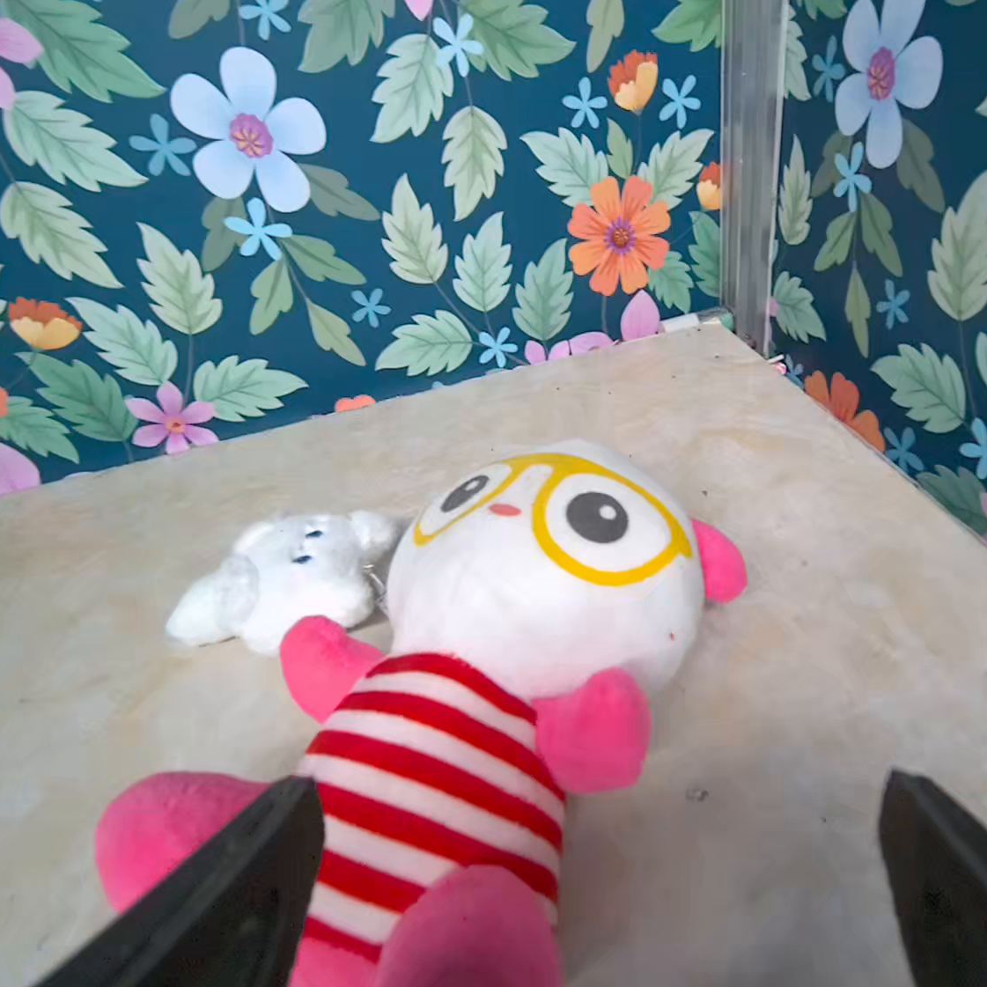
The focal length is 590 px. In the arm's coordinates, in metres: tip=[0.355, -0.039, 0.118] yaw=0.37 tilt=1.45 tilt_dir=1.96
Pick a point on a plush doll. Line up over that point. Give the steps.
Plush doll: at (555, 576)
Going straight down, the gripper lands: below the image
Error right in the image ~ -0.009 m
Error up in the image ~ 0.085 m
Image right, in the arm's axes = (cos(yaw), sin(yaw)) = (cos(0.37), sin(0.37)) = (0.932, 0.362)
Image up, in the arm's axes = (-sin(yaw), cos(yaw)) = (-0.362, 0.932)
Move = error right * image right + error up * image up = -0.009 * (0.932, 0.362) + 0.085 * (-0.362, 0.932) = (-0.039, 0.076) m
Target = tip + move = (0.355, -0.039) + (-0.039, 0.076) = (0.316, 0.037) m
Length of the move = sqrt((-0.039)**2 + 0.076**2) = 0.085 m
Lined up before the move (within 0.02 m)? 0.085 >= 0.02, so no
